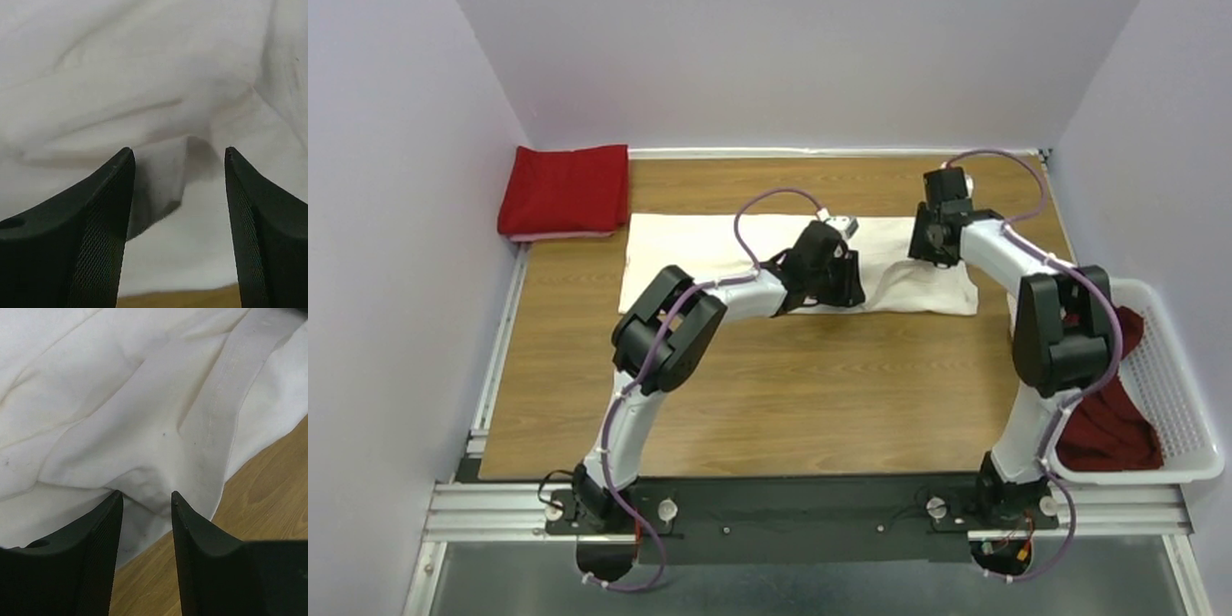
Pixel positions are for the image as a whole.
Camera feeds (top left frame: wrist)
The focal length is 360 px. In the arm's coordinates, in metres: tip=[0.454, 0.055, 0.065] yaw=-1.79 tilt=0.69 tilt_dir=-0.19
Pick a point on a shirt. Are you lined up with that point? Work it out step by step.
Shirt: at (126, 7)
Going straight down, the gripper lands at: (183, 128)
Gap right in the image ≈ -0.028 m
Gap up in the image ≈ 0.065 m
Image right, in the arm's axes = (cos(yaw), sin(yaw)) = (cos(-1.79), sin(-1.79)) = (-0.217, -0.976)
Image up, in the arm's axes = (-sin(yaw), cos(yaw)) = (0.976, -0.217)
Move = gap right × image right + gap up × image up = -0.028 × (-0.217, -0.976) + 0.065 × (0.976, -0.217) = (0.070, 0.013) m
Goal = tip + move = (0.454, 0.055) + (0.070, 0.013) = (0.524, 0.068) m
Length of the move = √(0.070² + 0.013²) = 0.071 m
Lined up (within 0.02 m)? 0.071 ≥ 0.02, so no
